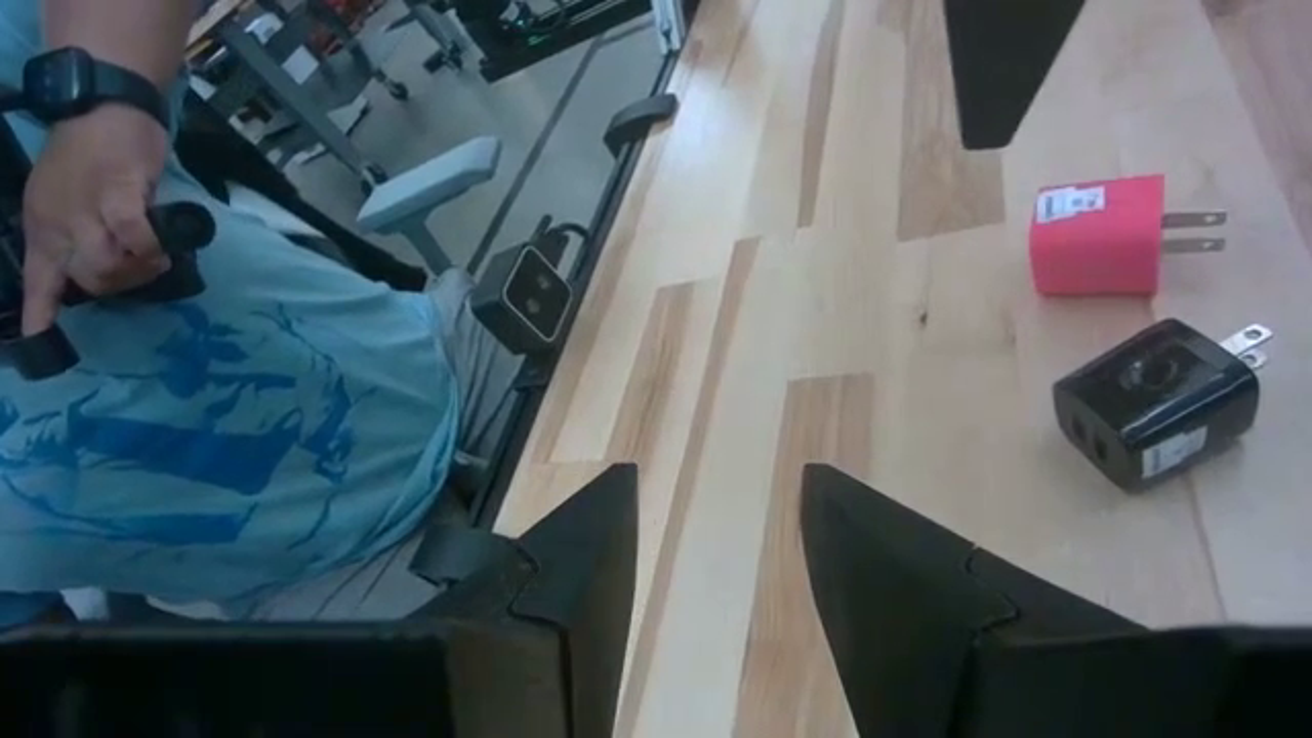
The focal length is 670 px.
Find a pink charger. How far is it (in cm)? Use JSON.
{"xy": [1097, 230], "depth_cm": 22.6}
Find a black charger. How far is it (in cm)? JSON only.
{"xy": [1153, 402], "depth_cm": 18.4}
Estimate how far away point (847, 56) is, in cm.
43.0
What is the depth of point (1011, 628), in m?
0.058
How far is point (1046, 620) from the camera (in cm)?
5.9
